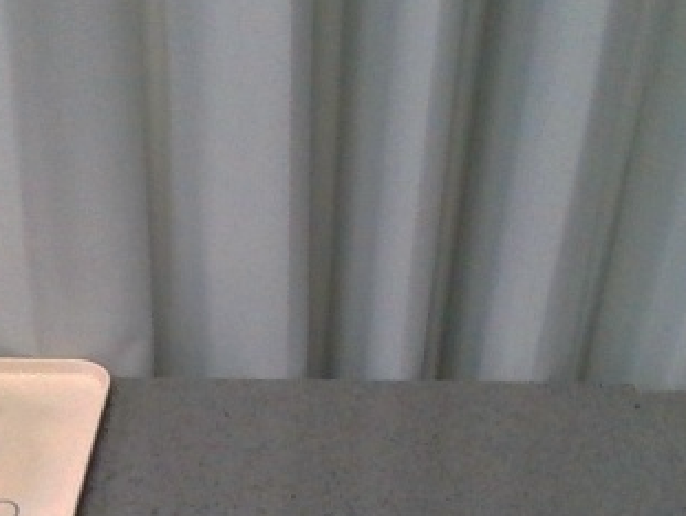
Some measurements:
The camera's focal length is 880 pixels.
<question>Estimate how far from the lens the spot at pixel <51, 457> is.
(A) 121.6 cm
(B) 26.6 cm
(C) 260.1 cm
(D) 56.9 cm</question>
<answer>D</answer>
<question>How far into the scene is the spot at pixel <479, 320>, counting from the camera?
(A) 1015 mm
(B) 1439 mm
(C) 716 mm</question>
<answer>C</answer>
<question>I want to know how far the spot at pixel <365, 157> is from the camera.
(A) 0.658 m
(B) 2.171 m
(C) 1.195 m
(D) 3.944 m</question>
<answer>A</answer>
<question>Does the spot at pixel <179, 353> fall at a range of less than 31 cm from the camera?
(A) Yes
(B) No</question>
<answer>B</answer>
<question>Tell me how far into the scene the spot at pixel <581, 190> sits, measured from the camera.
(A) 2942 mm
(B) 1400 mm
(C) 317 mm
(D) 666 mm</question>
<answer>D</answer>
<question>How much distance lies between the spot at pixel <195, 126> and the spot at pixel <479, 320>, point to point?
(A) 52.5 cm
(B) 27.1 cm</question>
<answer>B</answer>
